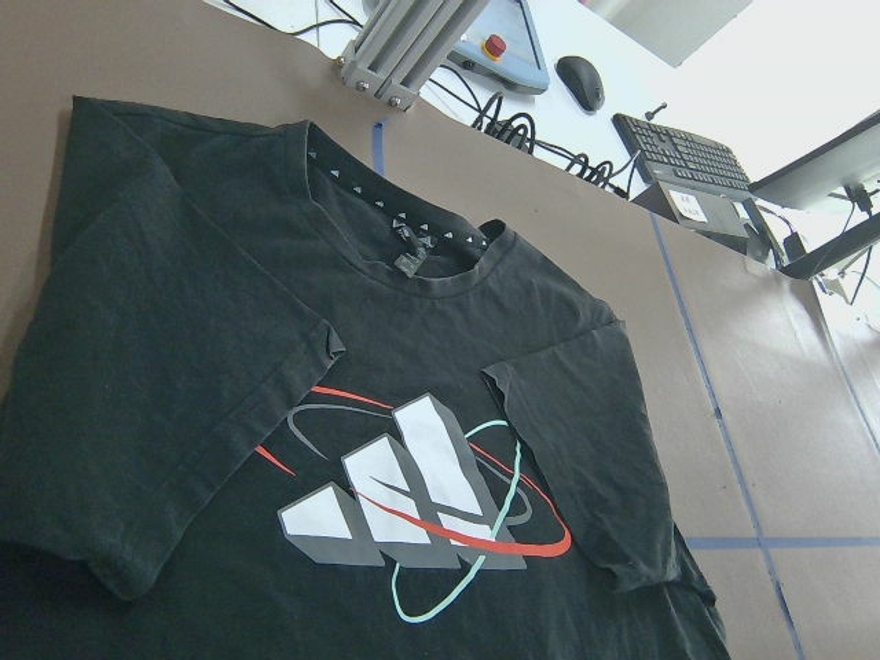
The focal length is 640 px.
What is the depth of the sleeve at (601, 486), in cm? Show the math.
True span ≈ 19.5 cm
Edge pixels: (552, 346), (637, 586)
Span in pixels = √((637 - 552)² + (586 - 346)²) = 255 px
Depth = focal length × true span / span in pixels = 640 × 19.5 / 255 = 48.9 cm
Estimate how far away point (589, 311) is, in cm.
58.4
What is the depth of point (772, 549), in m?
0.612
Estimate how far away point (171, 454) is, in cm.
31.8
